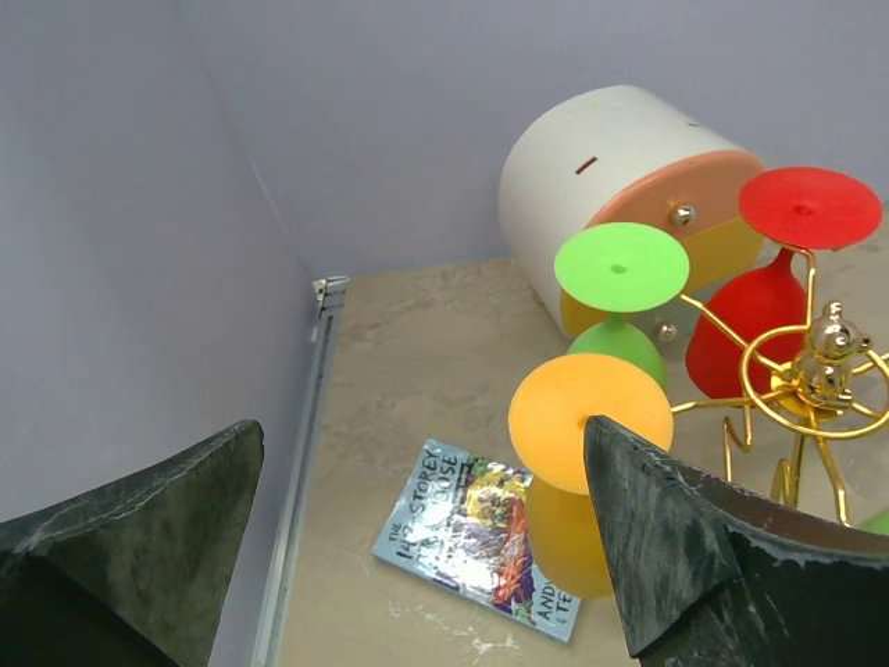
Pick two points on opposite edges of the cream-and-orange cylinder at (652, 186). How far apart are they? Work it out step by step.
True span ≈ 24.9 cm
Opposite edges: (507, 242), (747, 150)
Apparent span = √((747 − 507)² + (242 − 150)²) = 257 px
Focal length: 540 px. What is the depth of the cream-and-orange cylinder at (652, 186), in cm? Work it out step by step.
Distance from the camera = focal length × true span / apparent span = 540 × 24.9 / 257 = 52.3 cm
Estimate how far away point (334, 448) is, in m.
0.635
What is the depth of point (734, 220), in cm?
51.0
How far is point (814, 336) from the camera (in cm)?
23.8
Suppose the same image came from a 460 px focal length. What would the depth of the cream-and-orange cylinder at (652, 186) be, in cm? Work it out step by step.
Distance from the camera = focal length × true span / apparent span = 460 × 24.9 / 257 = 44.6 cm
